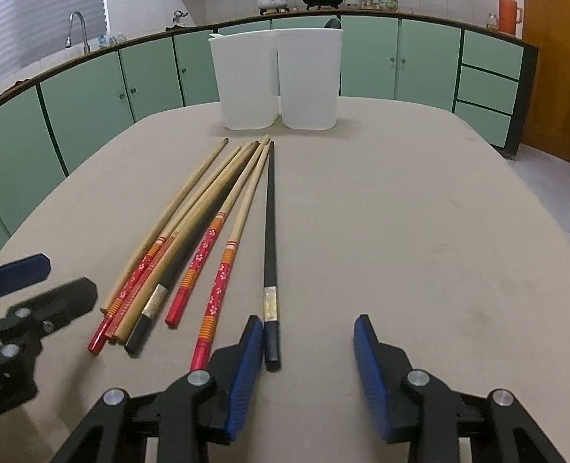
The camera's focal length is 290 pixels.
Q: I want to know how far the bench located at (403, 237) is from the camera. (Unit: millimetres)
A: around 171 mm
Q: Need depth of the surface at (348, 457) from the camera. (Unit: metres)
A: around 0.081 m
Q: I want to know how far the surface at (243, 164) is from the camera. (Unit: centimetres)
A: around 26.8 cm
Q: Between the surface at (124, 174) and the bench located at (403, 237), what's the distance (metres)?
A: around 0.295 m
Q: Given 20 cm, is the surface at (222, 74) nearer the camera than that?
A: no
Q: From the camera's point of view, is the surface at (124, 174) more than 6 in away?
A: yes
